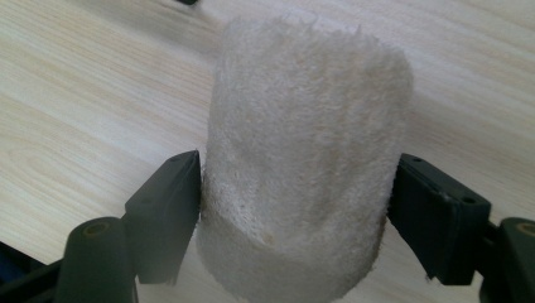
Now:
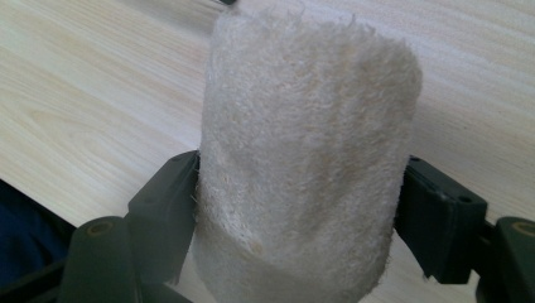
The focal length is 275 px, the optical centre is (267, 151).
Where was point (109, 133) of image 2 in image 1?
[56, 149]
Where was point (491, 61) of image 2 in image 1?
[476, 72]
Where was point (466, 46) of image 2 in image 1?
[451, 56]
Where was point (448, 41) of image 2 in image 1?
[433, 50]
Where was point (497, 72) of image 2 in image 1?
[482, 85]
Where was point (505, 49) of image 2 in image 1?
[490, 61]
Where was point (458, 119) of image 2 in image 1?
[442, 133]
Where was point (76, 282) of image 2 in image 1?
on the gripper
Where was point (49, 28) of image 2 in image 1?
out of view
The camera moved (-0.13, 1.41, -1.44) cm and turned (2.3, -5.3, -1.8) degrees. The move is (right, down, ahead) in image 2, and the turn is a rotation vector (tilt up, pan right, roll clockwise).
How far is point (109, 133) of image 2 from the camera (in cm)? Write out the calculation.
In image 1: (56, 149)
Lens distortion: small
With the camera's turn undone = (56, 149) rotated by (-2.3, 5.3, 1.8) degrees = (94, 154)
Shift in y = 154 - 133 = 21 px
Pixels from centre = 154 - 151 = 3 px
Depth = (focal length × move down - pixels from centre × move ahead) / shift = (275 × 1.41 - 3 × (-1.44)) / 21 = (387.75 - (-4.32)) / 21 = 392.07 / 21 = 18.7 cm
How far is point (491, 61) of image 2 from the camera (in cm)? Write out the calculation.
In image 1: (476, 72)
Lens distortion: small
With the camera's turn undone = (476, 72) rotated by (-2.3, 5.3, 1.8) degrees = (519, 85)
Shift in x = 519 - 491 = 28 px
Pixels from centre = 519 - 267 = 252 px
Depth = (focal length × move right - pixels from centre × move ahead) / shift = (275 × (-0.13) - 252 × (-1.44)) / 28 = (-35.75 - (-362.88)) / 28 = 327.13 / 28 = 11.7 cm
